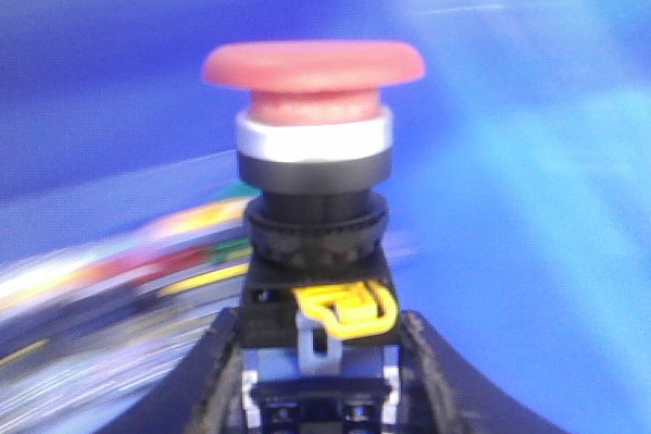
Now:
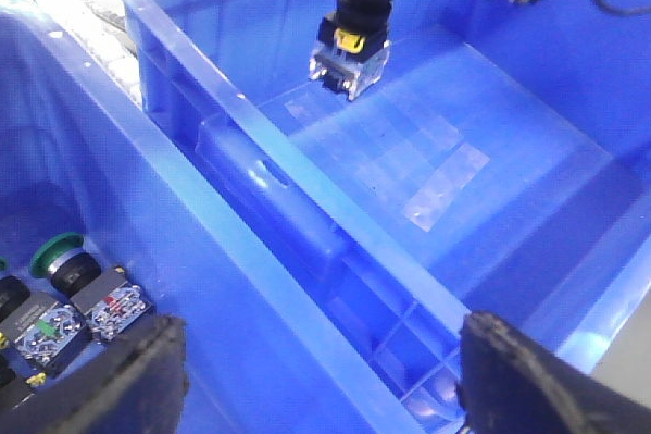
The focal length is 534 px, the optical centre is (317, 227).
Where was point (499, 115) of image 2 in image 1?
out of view
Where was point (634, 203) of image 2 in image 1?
out of view
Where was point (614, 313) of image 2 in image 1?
out of view
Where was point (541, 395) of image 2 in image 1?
on the gripper
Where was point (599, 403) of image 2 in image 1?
on the gripper
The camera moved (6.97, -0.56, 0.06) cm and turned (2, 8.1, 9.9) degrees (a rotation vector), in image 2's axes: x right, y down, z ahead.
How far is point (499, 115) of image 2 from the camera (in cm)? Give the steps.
Same point in image 1: out of view, so can't triangulate
Depth by eye ≈ 56.4 cm
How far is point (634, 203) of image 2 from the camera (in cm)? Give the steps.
Same point in image 1: out of view, so can't triangulate
Depth by eye ≈ 53.6 cm
